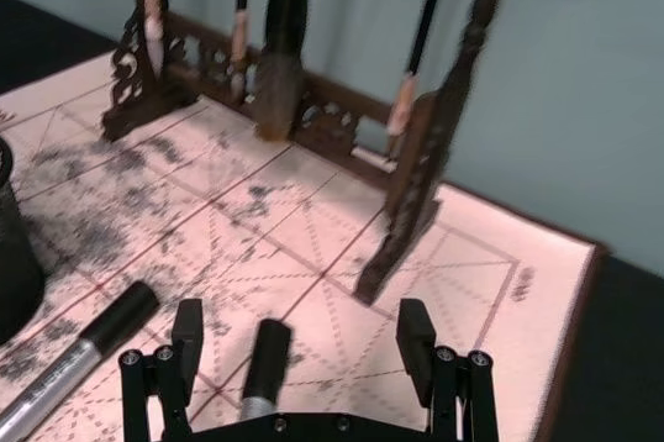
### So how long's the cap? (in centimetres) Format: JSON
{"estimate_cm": 4.3}

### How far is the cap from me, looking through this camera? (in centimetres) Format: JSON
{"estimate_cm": 26.0}

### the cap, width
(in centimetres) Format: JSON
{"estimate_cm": 1.9}

